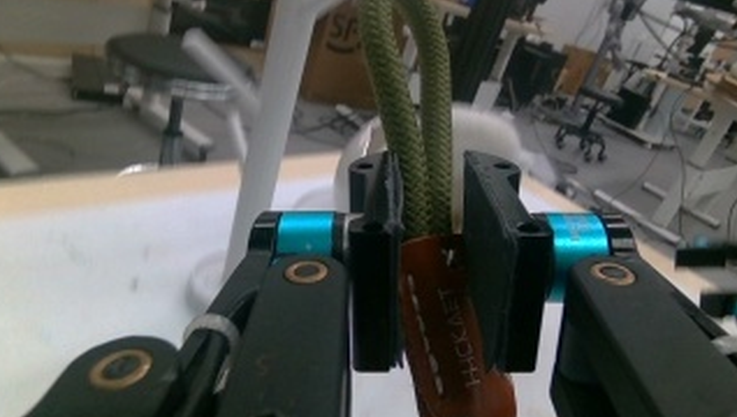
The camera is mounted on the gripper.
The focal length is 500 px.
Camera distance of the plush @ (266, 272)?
I don't see any plush in this image.
please estimate depth for the post @ (281, 89)
25.6 centimetres.
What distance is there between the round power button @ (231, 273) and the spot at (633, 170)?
I don't see the round power button anywhere in the frame.
Is it the case that the spot at (571, 371) is closer to the camera than the spot at (22, 186)?
Yep.
Can you see the brown leather tag?
Yep.
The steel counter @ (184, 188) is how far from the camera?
I don't see any steel counter in this image.
